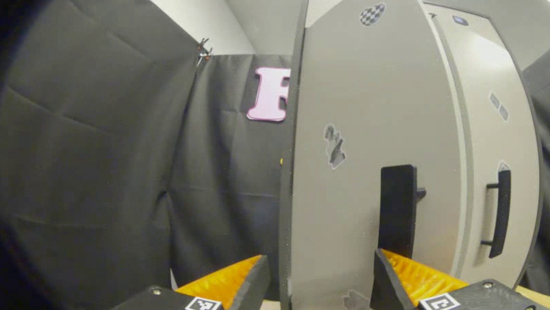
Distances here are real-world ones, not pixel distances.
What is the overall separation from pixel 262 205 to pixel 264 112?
41.3cm

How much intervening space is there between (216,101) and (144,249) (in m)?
0.75

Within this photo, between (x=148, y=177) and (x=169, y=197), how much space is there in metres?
0.14

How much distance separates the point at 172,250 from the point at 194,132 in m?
0.60

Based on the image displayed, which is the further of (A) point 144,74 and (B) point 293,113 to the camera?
(A) point 144,74

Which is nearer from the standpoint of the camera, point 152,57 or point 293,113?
point 293,113

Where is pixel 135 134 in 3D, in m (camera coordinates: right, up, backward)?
(-0.518, 0.076, -0.683)

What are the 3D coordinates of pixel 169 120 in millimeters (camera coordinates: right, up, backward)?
(-448, 155, -836)

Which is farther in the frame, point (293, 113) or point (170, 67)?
point (170, 67)

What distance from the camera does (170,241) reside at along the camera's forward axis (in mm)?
809

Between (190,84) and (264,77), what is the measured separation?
34.8 cm

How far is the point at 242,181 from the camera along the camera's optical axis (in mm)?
828

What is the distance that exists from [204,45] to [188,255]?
45.74 inches

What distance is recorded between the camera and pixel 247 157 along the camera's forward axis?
2.758 ft

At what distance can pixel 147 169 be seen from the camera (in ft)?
2.42

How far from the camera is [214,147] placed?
860mm

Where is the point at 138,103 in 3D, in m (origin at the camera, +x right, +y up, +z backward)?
(-0.519, 0.200, -0.680)

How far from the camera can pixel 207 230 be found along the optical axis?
0.81 m

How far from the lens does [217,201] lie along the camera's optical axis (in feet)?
2.71

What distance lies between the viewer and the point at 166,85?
2.626ft

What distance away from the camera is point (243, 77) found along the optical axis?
0.91m
